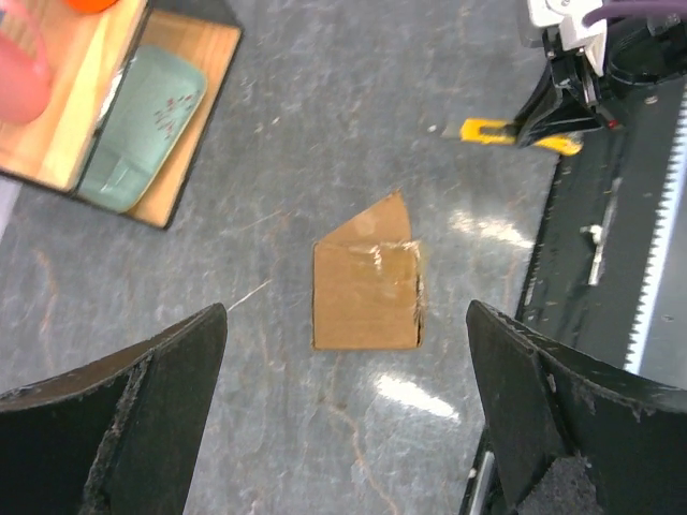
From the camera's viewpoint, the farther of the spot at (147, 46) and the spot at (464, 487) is the spot at (147, 46).
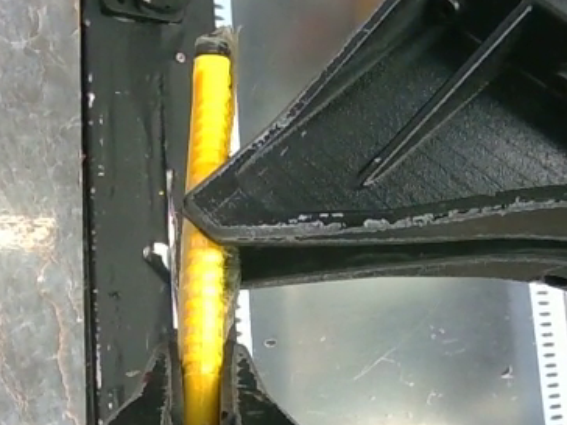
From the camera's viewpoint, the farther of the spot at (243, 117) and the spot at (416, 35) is the spot at (243, 117).
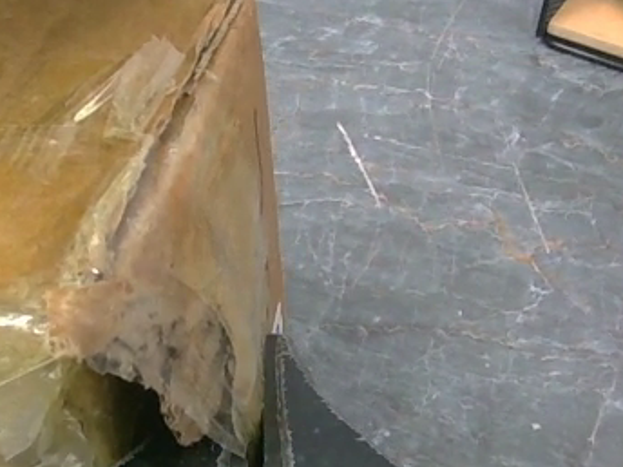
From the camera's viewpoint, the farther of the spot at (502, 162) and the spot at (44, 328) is the spot at (502, 162).
